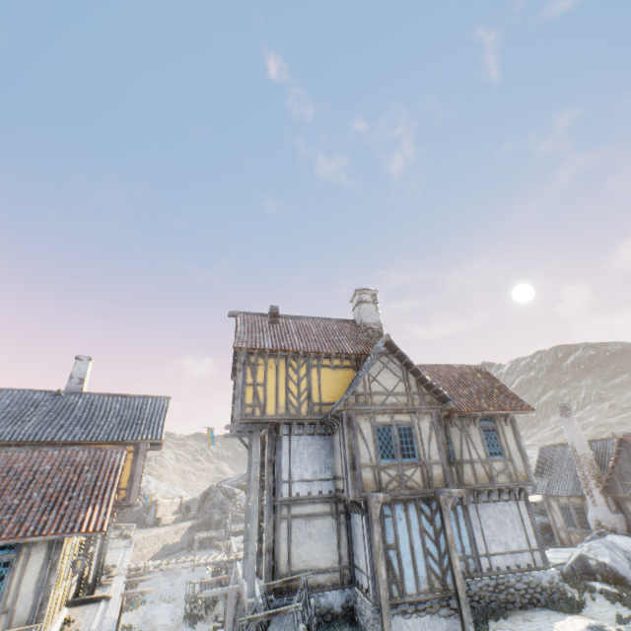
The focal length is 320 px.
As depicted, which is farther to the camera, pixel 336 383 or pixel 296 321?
pixel 296 321

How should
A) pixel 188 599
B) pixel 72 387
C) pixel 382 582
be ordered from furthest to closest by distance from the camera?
pixel 188 599 → pixel 72 387 → pixel 382 582

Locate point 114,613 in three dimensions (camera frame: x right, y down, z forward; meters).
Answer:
(-8.22, 12.22, 12.93)

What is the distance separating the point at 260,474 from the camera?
15.3 metres

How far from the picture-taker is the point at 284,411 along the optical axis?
13531 mm

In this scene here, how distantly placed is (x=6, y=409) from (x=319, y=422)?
16797mm

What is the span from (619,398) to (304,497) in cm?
10318

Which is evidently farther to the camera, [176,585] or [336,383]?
[176,585]

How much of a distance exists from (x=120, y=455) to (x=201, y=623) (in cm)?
1489

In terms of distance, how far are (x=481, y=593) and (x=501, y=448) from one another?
5424mm

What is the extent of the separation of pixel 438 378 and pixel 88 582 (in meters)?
21.7

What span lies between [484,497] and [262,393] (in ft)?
34.5

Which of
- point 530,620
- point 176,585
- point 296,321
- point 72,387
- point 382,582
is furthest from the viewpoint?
point 176,585

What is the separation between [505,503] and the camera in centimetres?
1359

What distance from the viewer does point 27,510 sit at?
11.2 metres

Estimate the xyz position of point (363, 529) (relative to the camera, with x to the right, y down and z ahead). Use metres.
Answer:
(1.71, 7.68, 11.30)

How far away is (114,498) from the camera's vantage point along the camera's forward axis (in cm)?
1502

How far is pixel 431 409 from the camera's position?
42.8 feet

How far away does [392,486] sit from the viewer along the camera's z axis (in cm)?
1148

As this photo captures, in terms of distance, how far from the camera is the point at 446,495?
10.9 m

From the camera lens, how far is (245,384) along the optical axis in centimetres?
1361

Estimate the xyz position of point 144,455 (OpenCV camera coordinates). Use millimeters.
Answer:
(-9573, 7807, 17656)

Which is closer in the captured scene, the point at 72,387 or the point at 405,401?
the point at 405,401
